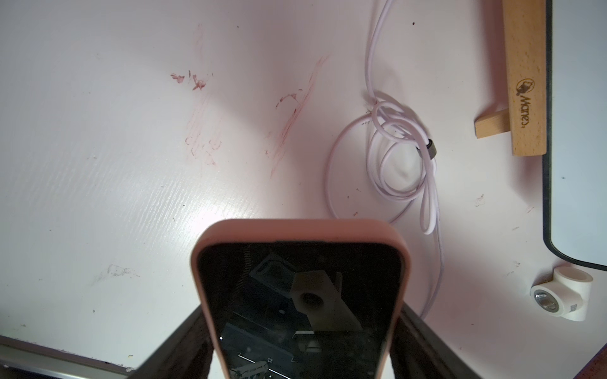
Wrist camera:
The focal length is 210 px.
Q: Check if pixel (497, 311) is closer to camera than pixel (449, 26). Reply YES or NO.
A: NO.
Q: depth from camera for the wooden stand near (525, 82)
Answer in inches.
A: Around 6.6 inches.
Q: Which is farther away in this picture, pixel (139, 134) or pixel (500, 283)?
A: Pixel (500, 283).
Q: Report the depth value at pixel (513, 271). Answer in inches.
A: Around 12.0 inches.
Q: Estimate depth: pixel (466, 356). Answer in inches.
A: Around 13.3 inches.
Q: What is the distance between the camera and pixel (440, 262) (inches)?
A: Around 10.9 inches.
